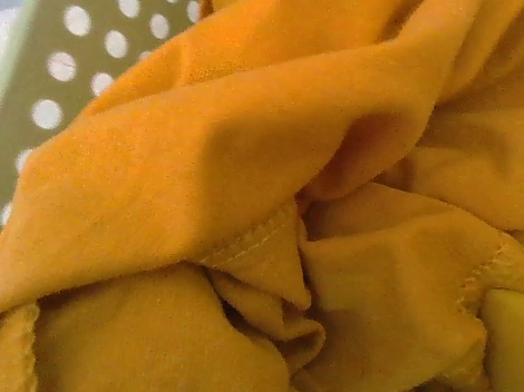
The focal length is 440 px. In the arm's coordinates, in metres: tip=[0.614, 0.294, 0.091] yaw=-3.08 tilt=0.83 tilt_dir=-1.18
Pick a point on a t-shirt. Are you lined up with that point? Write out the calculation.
T-shirt: at (297, 104)
Going straight down, the gripper lands at: (287, 315)
Offset right in the image ≈ 0.013 m
Offset up in the image ≈ 0.033 m
Image right, in the arm's axes = (cos(yaw), sin(yaw)) = (cos(-3.08), sin(-3.08)) = (-0.998, -0.062)
Image up, in the arm's axes = (-sin(yaw), cos(yaw)) = (0.062, -0.998)
Move = offset right * image right + offset up * image up = 0.013 * (-0.998, -0.062) + 0.033 * (0.062, -0.998) = (-0.011, -0.034) m
New position = tip + move = (0.614, 0.294) + (-0.011, -0.034) = (0.603, 0.260) m
Length of the move = sqrt((-0.011)^2 + (-0.034)^2) = 0.036 m
Lined up (within 0.02 m)? 0.036 >= 0.02, so no
